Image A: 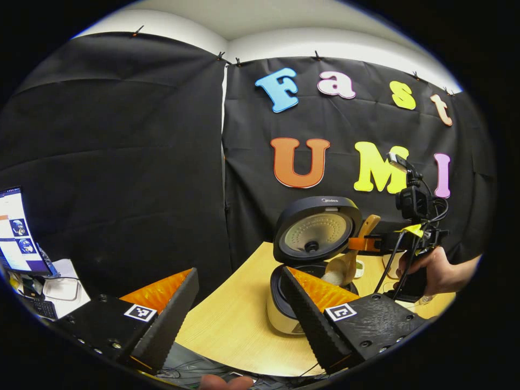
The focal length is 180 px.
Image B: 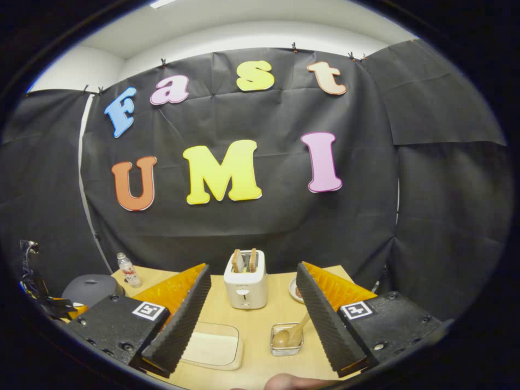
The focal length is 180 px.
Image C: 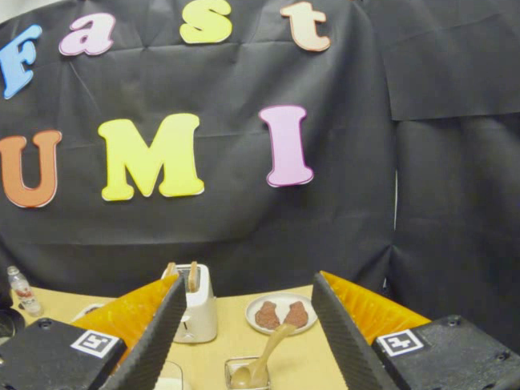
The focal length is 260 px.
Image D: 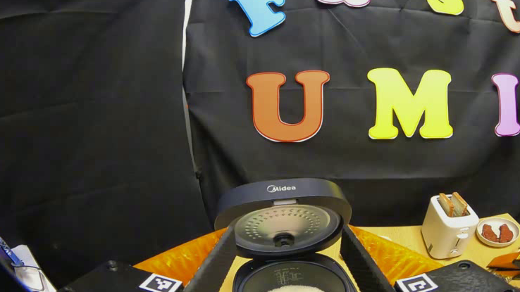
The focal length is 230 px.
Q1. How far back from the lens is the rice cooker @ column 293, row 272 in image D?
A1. About 40.7cm

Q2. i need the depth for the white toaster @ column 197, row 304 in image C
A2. About 51.9cm

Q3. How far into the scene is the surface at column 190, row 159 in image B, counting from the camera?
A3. About 79.1cm

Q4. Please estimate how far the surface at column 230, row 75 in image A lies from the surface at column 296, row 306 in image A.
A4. About 126.1cm

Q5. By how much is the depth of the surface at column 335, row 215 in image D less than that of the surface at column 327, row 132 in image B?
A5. 44.8cm

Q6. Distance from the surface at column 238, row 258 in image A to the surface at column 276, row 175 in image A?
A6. About 66.3cm

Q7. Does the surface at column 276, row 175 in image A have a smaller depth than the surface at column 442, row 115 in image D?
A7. No

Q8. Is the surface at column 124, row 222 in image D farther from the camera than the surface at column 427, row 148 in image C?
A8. No

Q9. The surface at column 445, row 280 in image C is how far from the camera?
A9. About 75.8cm

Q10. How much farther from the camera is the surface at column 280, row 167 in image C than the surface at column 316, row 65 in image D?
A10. 13.2cm

